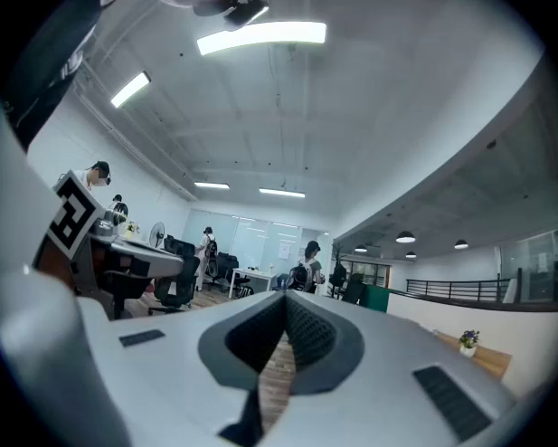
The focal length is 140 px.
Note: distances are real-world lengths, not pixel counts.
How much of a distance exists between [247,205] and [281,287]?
2731mm

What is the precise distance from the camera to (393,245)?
16.173 ft

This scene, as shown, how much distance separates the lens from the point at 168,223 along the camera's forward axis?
3970mm

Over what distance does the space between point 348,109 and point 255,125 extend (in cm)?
182.7

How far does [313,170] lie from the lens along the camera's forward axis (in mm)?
3449

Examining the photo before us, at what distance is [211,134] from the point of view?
9.293 feet

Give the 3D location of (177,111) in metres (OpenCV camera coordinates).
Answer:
(-2.345, -2.529, 2.200)

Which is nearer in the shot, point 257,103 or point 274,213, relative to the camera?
point 257,103

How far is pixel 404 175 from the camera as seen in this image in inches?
47.43

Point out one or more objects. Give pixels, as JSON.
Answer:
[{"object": "dark railing", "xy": [496, 287]}]

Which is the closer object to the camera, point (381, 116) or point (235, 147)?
point (381, 116)

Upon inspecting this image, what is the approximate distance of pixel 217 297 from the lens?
276.5 cm

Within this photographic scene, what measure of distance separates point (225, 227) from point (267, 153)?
2617 millimetres

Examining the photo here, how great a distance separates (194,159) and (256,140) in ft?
7.91

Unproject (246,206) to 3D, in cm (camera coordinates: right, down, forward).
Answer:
(-108.0, -55.3, 446.3)

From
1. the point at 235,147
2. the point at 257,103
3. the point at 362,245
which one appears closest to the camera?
the point at 257,103

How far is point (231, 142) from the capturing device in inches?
119.20

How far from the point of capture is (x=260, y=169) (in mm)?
3839
